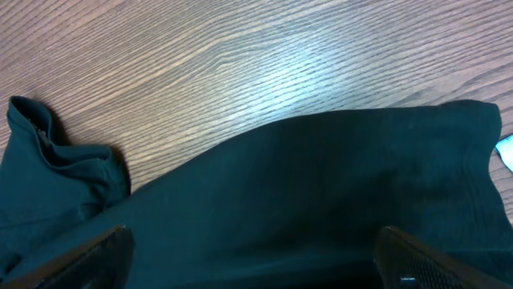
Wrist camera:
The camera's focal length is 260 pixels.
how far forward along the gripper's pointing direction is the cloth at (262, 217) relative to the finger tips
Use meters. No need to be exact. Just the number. 0.11
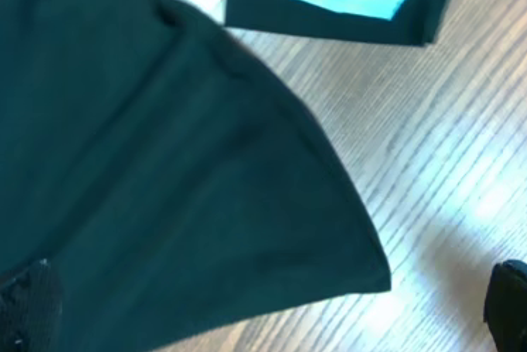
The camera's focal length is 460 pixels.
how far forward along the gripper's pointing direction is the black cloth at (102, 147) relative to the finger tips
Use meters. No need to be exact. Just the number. 0.22
